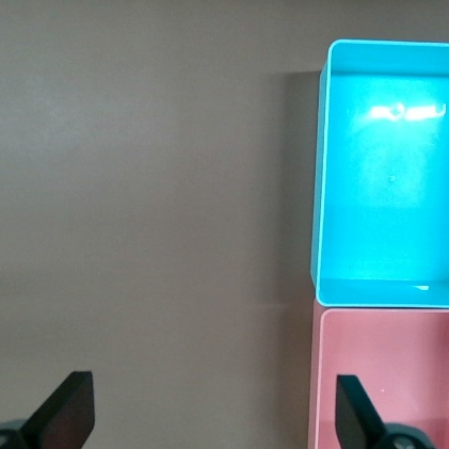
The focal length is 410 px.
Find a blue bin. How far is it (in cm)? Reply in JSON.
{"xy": [421, 121], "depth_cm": 58.6}
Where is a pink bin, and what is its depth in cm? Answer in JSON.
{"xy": [427, 366], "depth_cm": 63.3}
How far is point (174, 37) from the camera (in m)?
0.566
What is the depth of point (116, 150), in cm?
58.5
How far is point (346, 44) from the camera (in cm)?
48.1
